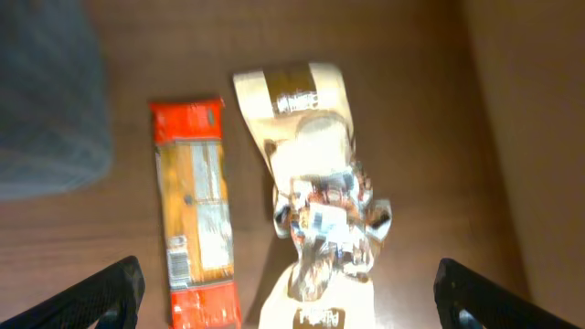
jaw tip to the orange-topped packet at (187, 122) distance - 0.33 m
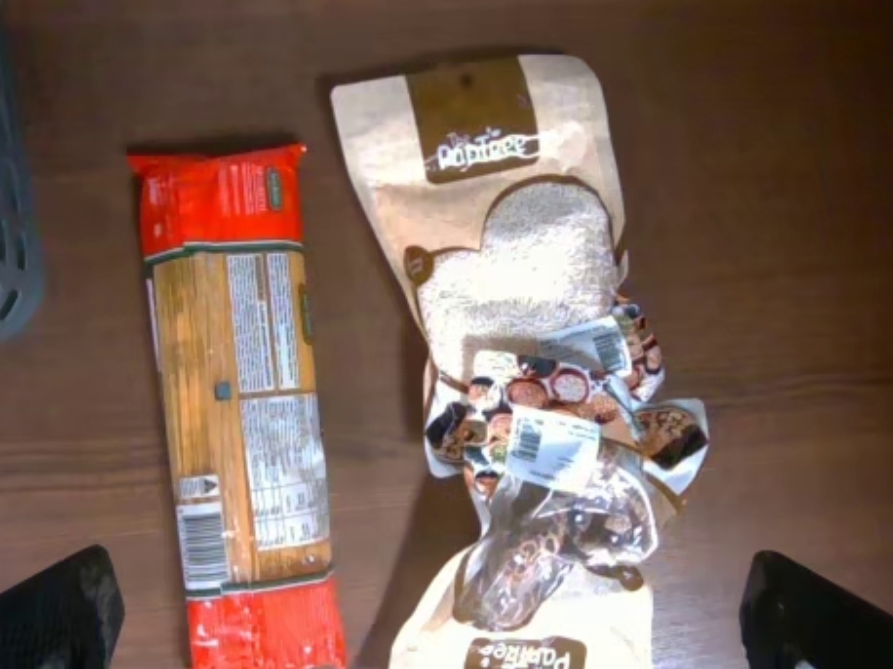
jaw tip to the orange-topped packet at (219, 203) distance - 0.29 m
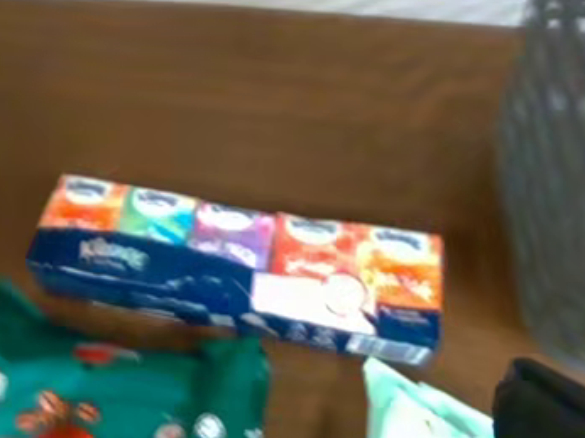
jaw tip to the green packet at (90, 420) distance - 0.22 m
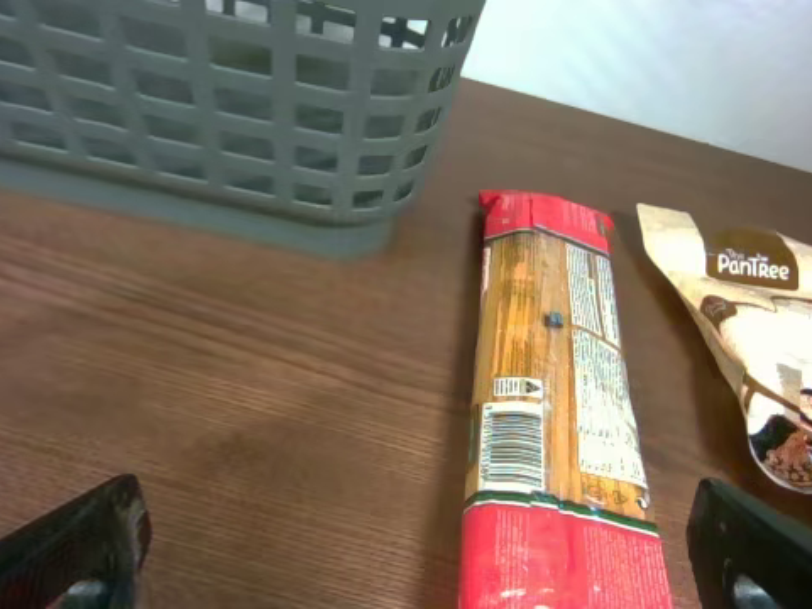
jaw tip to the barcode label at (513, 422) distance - 0.15 m
